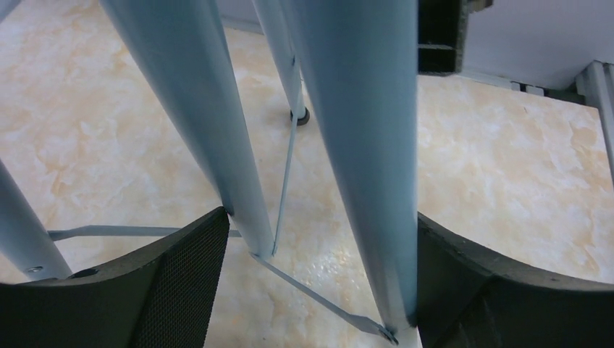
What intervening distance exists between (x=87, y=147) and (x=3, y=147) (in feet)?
0.256

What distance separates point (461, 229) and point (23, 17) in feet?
1.786

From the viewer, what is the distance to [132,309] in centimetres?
7.0

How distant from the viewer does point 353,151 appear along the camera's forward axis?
0.068m

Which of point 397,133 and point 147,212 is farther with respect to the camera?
point 147,212

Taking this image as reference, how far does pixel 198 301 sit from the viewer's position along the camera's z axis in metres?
0.110

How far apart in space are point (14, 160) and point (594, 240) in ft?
1.817

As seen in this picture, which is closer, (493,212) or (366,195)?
(366,195)

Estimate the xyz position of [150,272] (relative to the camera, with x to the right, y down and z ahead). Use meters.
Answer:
(-0.041, 0.025, 0.078)

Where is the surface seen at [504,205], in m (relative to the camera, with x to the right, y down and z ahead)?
(0.187, 0.031, 0.302)

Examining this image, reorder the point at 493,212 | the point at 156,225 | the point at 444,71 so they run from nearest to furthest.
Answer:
1. the point at 444,71
2. the point at 156,225
3. the point at 493,212

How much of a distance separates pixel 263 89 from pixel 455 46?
0.788 ft

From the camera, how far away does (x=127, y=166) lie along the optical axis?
297mm

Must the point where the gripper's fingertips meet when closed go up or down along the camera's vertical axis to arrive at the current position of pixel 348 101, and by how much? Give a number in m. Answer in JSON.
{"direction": "up", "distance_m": 0.033}

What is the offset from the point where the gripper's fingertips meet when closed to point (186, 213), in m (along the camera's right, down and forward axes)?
(-0.113, 0.016, 0.132)

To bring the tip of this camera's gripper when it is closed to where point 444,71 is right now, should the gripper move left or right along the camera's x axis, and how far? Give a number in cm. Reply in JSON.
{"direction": "right", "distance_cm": 6.5}

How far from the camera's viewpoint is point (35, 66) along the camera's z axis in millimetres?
341

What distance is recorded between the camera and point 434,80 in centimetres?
36.5

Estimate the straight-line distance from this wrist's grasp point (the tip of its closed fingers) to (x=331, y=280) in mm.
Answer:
136

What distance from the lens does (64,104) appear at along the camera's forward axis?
12.70 inches

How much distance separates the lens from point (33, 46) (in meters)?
0.353

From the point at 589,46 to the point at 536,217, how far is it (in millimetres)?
240

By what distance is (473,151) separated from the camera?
326 mm

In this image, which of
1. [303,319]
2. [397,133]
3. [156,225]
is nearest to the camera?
[397,133]

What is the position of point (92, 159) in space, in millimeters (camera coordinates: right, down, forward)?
(-212, -14, 299)

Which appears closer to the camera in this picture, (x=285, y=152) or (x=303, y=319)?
(x=303, y=319)
